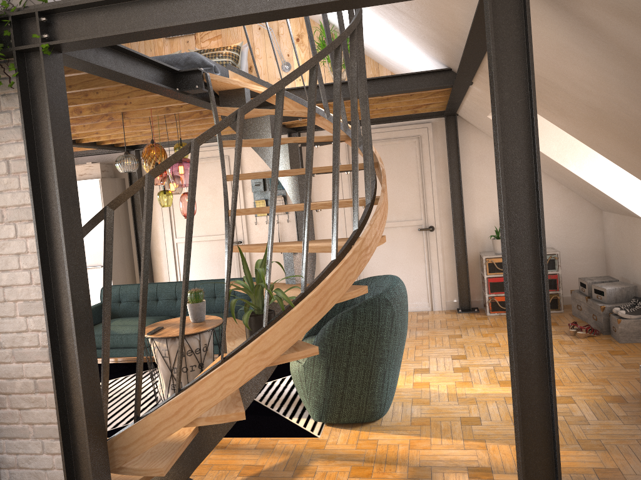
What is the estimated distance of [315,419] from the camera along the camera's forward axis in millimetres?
3869

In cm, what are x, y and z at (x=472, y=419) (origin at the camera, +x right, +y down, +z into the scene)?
(103, 138, 375)

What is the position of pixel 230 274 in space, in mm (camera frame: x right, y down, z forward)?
(-423, 269, 2591)

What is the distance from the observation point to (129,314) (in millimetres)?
5995

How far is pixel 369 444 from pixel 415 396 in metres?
0.81

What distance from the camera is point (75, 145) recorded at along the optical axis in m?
6.08

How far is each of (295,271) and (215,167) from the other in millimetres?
4302

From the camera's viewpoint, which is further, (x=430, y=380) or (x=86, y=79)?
(x=430, y=380)

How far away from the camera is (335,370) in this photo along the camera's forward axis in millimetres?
3688

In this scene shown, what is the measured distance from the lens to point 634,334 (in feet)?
16.4

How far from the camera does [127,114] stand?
4.67m

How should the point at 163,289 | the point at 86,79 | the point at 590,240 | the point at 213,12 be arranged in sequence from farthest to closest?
the point at 590,240 → the point at 163,289 → the point at 86,79 → the point at 213,12

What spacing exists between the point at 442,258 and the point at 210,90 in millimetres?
4102

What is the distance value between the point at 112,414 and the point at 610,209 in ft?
17.3

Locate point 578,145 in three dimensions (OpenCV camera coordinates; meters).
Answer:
(2.45, -0.67, 5.25)

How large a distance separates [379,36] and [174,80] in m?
2.17

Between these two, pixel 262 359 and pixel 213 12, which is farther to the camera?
pixel 262 359

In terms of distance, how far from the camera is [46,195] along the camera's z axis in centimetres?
240

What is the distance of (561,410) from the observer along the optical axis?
3.78 metres

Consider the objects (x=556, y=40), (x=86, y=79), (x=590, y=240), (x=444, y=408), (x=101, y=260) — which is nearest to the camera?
(x=556, y=40)

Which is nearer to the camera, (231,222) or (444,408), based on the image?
(231,222)

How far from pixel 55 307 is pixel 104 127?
3.20 m

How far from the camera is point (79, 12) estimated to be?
2303 millimetres
